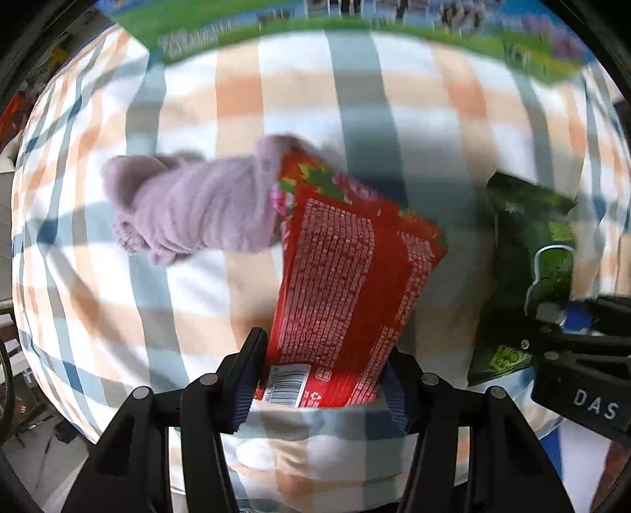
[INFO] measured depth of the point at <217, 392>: 2.6 inches
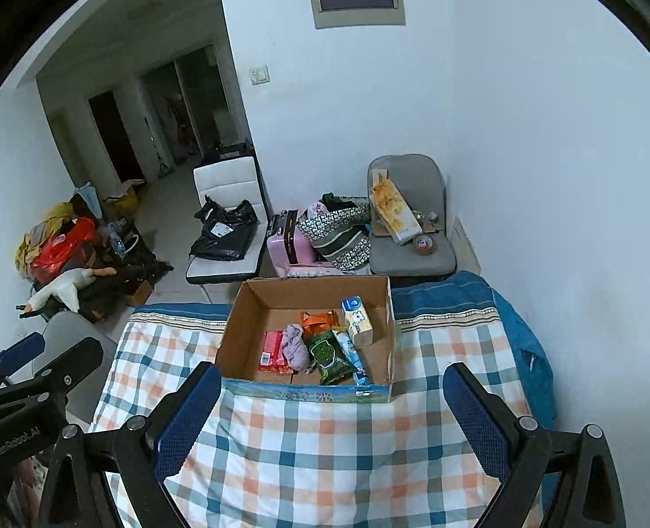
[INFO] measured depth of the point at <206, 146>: 168.2 inches
